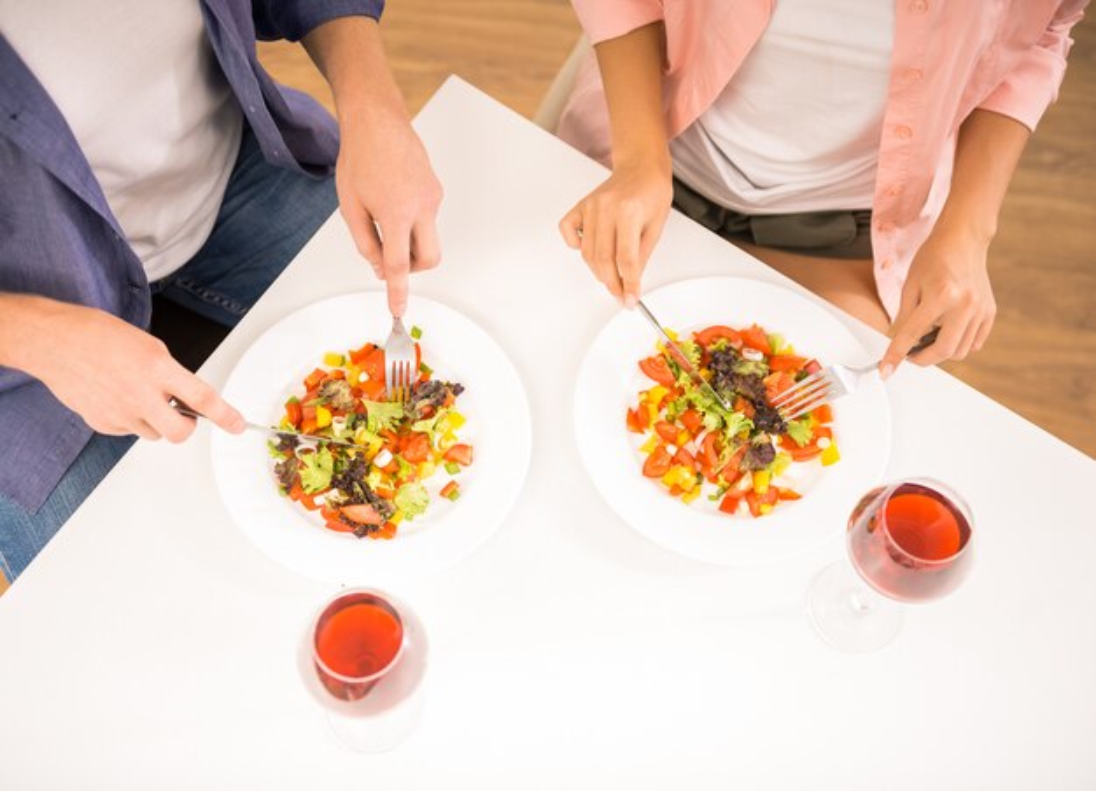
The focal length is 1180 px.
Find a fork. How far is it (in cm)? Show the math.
Pixel: (832, 384)
Edge pixels: (776, 410), (939, 331)
Span in pixels = √((939 - 776)² + (410 - 331)²) = 181 px
Real span ≈ 15.6 cm
Depth = focal length · real span / span in pixels = 1180 · 15.6 / 181 = 101.7 cm
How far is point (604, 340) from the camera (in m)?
1.050
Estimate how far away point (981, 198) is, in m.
1.104
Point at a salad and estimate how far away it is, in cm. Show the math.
Pixel: (736, 433)
Edge pixels: (639, 368), (830, 464)
Span in pixels = √((830 - 639)² + (464 - 368)²) = 214 px
Real span ≈ 18.6 cm
Depth = focal length · real span / span in pixels = 1180 · 18.6 / 214 = 102.6 cm
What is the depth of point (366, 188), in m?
1.013
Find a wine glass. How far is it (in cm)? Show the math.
Pixel: (893, 562)
Edge pixels: (825, 637), (955, 492)
Span in pixels = √((955 - 825)² + (637 - 492)²) = 195 px
Real span ≈ 15.3 cm
Depth = focal length · real span / span in pixels = 1180 · 15.3 / 195 = 92.6 cm
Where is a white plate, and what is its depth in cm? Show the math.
Pixel: (443, 517)
Edge pixels: (216, 464), (527, 422)
Span in pixels = √((527 - 216)² + (464 - 422)²) = 314 px
Real span ≈ 26.6 cm
Depth = focal length · real span / span in pixels = 1180 · 26.6 / 314 = 100.0 cm
